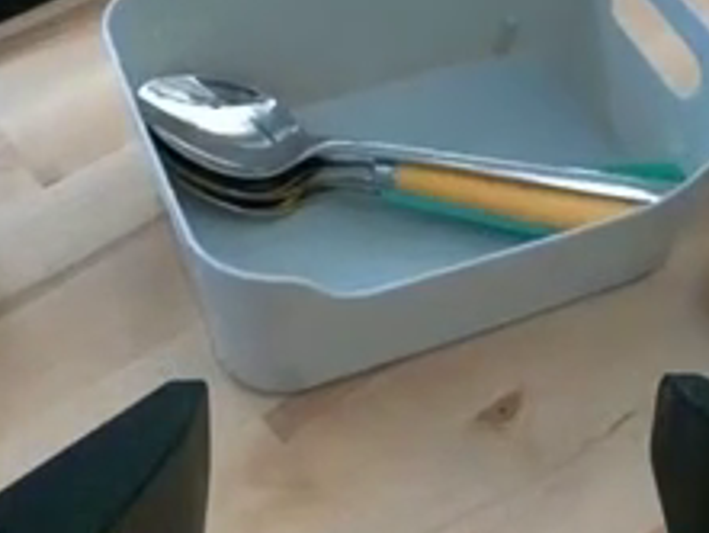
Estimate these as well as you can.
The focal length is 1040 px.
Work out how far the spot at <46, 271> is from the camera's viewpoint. Approximately 38.4 centimeters.
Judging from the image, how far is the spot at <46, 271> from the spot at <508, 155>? Close to 18.6 centimeters.
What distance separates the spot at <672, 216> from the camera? Depth: 35.4 centimeters.
